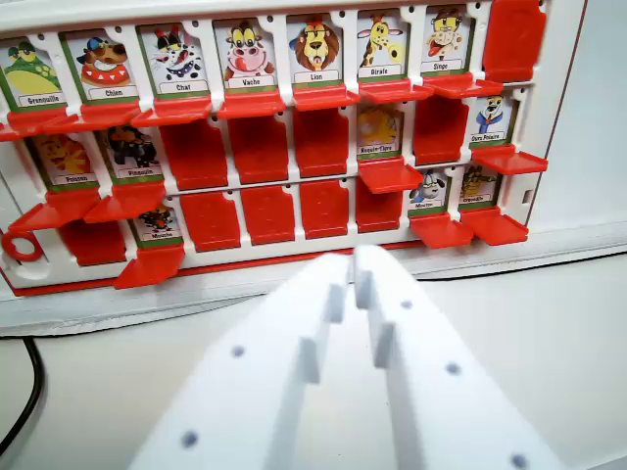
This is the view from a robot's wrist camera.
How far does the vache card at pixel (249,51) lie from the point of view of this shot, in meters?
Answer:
Approximately 0.156m.
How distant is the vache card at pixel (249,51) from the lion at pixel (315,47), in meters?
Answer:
Approximately 0.031m.
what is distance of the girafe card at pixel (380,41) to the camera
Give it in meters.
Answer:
Approximately 0.161m.
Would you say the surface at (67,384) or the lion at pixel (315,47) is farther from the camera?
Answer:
The surface at (67,384).
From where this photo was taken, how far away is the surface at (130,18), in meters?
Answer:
Approximately 0.137m.
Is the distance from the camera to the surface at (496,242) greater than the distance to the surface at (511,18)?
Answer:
Yep.
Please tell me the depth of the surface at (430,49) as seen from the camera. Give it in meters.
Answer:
Approximately 0.166m.
